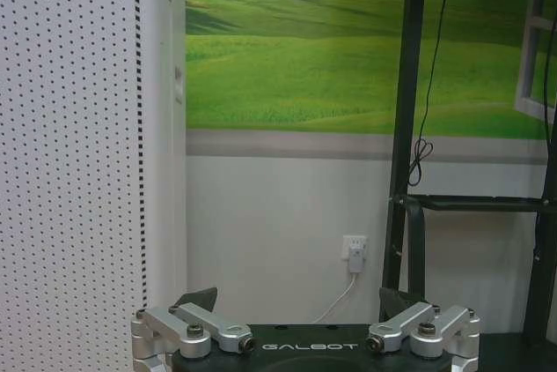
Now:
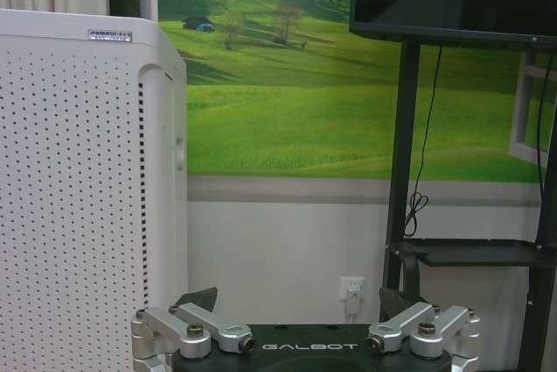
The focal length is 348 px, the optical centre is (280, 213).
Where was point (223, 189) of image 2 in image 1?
[223, 144]
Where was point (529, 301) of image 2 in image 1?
[535, 256]
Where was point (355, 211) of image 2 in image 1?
[357, 167]
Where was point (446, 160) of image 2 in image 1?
[450, 115]
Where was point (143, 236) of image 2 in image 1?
[140, 154]
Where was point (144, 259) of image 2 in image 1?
[141, 179]
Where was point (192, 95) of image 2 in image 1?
[191, 45]
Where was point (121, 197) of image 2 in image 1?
[117, 111]
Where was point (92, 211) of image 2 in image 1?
[87, 125]
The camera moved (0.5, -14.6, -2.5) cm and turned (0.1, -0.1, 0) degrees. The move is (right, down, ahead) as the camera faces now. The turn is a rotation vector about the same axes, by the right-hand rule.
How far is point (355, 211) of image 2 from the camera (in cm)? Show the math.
Match in image 1: (357, 167)
Lens distortion: small
Corrected for the turn = (357, 167) rotated by (-0.1, 0.1, 0) degrees = (358, 168)
Shift in y = 168 - 211 = -43 px
Pixels from centre = 168 - 213 = -45 px
Depth = (focal length * move down - pixels from centre * move ahead) / shift = (348 * (-14.6) - (-45) * (-2.5)) / (-43) = (-5080.8 - 112.5) / (-43) = -5193.3 / (-43) = 120.8 cm
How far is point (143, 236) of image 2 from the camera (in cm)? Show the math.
Match in image 1: (140, 154)
Lens distortion: small
Corrected for the turn = (140, 154) rotated by (-0.1, 0.1, 0) degrees = (141, 155)
Shift in y = 155 - 236 = -81 px
Pixels from centre = 155 - 213 = -58 px
Depth = (focal length * move down - pixels from centre * move ahead) / shift = (348 * (-14.6) - (-58) * (-2.5)) / (-81) = (-5080.8 - 145) / (-81) = -5225.8 / (-81) = 64.5 cm
